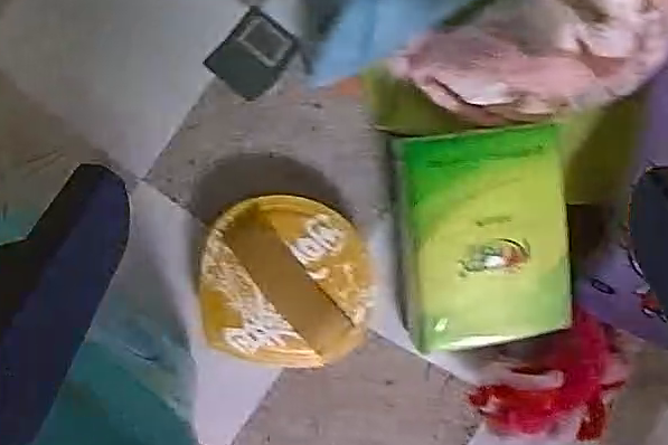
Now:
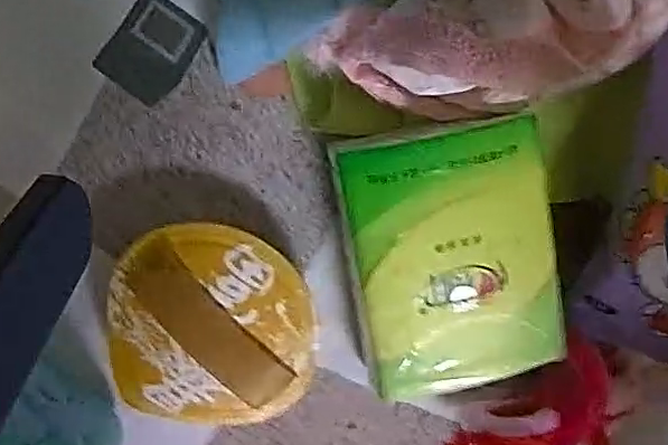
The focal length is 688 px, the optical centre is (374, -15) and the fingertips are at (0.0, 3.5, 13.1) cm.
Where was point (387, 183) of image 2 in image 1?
[442, 168]
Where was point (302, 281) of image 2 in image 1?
[365, 247]
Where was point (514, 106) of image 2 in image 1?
[541, 116]
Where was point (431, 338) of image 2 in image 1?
[467, 298]
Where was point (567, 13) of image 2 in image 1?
[590, 43]
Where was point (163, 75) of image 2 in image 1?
[262, 77]
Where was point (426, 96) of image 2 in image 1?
[474, 105]
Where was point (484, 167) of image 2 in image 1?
[517, 162]
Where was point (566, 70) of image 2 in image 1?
[585, 89]
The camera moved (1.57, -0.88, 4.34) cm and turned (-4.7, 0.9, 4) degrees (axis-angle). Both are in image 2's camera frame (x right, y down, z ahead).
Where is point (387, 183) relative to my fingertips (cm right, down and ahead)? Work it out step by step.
Same point in image 1: (442, 168)
Lens distortion: small
Corrected for the turn = (442, 168) rotated by (4.7, -0.9, -4) degrees = (440, 104)
Shift in y = 104 − 183 = -79 px
Pixels from centre = 104 − (-15) = 119 px
Depth = (focal length × move down − pixels from centre × move ahead) ÷ shift = (688 × (-0.88) − 119 × 4.34) ÷ (-79) = (-605.44 − 516.46) ÷ (-79) = -1121.9 ÷ (-79) = 14.2 cm
Right of the camera = (x − centre x) × depth ÷ focal length = (387 − 374) × 14.2 ÷ 688 = 0.3 cm
Down from the camera = (y − centre y) × depth ÷ focal length = (183 − (-15)) × 14.2 ÷ 688 = 4.1 cm
From the fingertips = (right, down, depth) − fingertips = (0.3, 4.1, 14.2) − (0.0, 3.5, 13.1) = (0.3, 0.6, 1.1) cm
If I closed now, would that point be between the fingertips? maybe
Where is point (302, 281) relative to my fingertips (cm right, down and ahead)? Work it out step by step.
Same point in image 1: (365, 247)
Lens distortion: noticeable, but triangulation still works here
Corrected for the turn = (365, 247) rotated by (4.7, -0.9, -4) degrees = (370, 185)
Shift in y = 185 − 281 = -96 px
Pixels from centre = 185 − (-15) = 200 px
Depth = (focal length × move down − pixels from centre × move ahead) ÷ shift = (688 × (-0.88) − 200 × 4.34) ÷ (-96) = (-605.44 − 868) ÷ (-96) = -1473.44 ÷ (-96) = 15.3 cm
Right of the camera ≈ -1.7 cm
Down from the camera ≈ 7.1 cm
From the fingertips = (right, down, depth) − fingertips = (-1.7, 7.1, 15.3) − (0.0, 3.5, 13.1) = (-1.7, 3.6, 2.2) cm
If I closed now, would that point be between the fingertips? no
